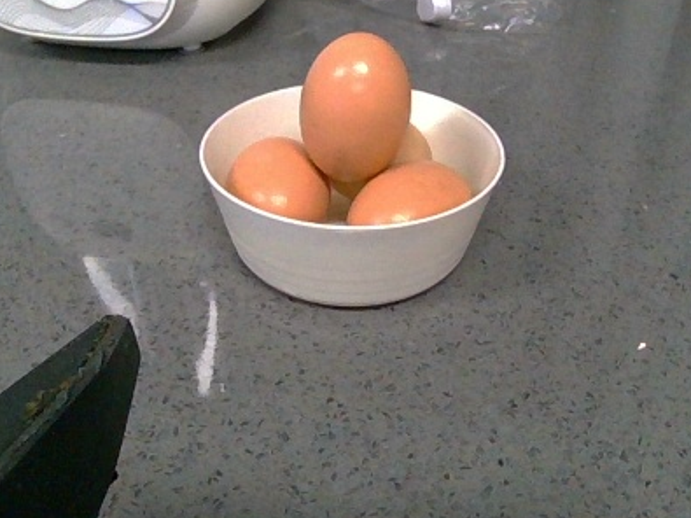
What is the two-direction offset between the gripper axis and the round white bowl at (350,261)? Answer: Aligning the claw with the round white bowl at (350,261) in the tool frame takes 0.9 cm to the left and 7.3 cm down.
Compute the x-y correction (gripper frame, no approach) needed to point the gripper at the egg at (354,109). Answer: Aligning the claw with the egg at (354,109) in the gripper frame takes 0.7 cm to the left and 3.4 cm down.
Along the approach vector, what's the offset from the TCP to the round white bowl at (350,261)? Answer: The round white bowl at (350,261) is 11.7 cm ahead.
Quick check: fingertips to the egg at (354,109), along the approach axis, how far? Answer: 15.6 cm in the pointing direction.
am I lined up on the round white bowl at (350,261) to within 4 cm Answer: No
